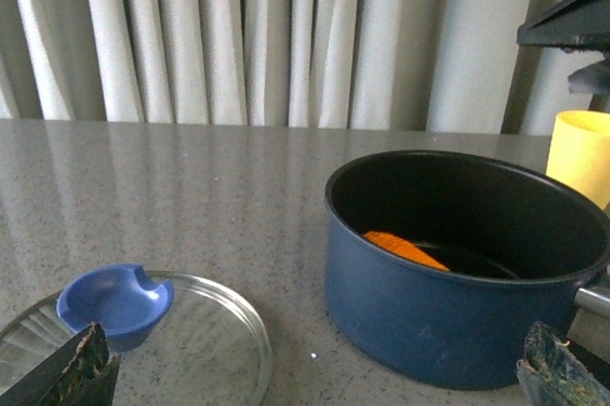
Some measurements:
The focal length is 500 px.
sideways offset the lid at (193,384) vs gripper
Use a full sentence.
Measured left/right from the fingertips, the lid at (193,384) sits 49 mm to the left.
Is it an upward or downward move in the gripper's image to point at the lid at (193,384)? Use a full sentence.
To point right at the lid at (193,384), the image-frame shift for the gripper is down.
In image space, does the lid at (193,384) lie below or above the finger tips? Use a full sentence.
In the picture, the lid at (193,384) is below the finger tips.
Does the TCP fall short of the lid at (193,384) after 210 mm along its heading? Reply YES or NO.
NO.
